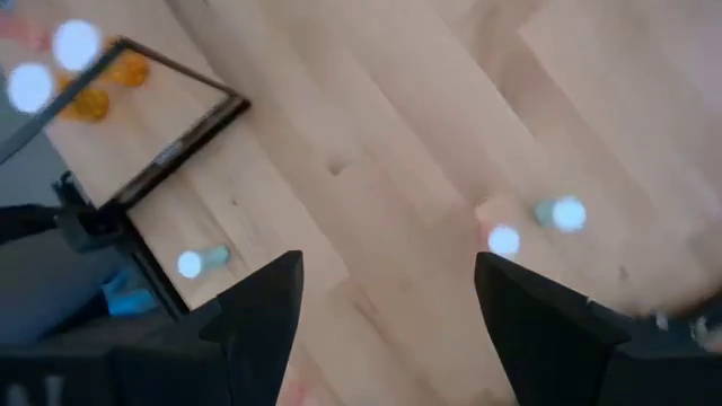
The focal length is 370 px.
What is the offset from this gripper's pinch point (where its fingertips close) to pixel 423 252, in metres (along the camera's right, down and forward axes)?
(0.055, 0.039, 0.276)

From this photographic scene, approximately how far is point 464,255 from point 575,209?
4.63 inches

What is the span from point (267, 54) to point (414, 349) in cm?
36.3

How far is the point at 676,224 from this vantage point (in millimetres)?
343

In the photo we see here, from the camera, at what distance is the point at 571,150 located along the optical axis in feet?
1.173

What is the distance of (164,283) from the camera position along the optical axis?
0.429 meters

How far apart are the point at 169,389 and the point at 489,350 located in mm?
391

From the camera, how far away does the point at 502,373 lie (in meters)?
0.374

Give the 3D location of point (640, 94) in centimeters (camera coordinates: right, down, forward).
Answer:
(26.9, -10.0, 34.6)

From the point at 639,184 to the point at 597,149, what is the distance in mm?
51

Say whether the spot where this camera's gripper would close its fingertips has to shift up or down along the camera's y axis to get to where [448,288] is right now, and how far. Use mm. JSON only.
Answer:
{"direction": "down", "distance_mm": 77}

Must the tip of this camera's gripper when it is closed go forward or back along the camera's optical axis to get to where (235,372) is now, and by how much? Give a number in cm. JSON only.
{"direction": "back", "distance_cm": 4.7}

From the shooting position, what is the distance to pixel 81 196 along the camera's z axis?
1.341 ft

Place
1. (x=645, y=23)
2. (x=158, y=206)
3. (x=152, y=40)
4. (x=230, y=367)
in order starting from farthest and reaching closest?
(x=158, y=206), (x=152, y=40), (x=645, y=23), (x=230, y=367)

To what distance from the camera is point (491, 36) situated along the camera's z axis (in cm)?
36.8

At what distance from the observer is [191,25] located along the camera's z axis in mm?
424

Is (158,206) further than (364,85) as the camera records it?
Yes

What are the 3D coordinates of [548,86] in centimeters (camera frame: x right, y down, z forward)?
(18.7, -11.1, 36.0)

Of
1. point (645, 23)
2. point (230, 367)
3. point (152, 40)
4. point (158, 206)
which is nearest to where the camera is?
point (230, 367)

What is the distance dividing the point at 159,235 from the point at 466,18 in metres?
0.426

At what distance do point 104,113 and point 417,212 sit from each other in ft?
1.150

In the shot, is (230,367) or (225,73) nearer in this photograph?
(230,367)

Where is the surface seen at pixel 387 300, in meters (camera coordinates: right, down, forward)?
(0.028, 0.111, 0.392)

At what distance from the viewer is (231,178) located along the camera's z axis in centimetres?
41.9

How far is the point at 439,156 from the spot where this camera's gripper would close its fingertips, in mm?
286

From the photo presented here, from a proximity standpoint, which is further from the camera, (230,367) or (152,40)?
(152,40)

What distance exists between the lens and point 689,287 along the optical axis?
1.123ft
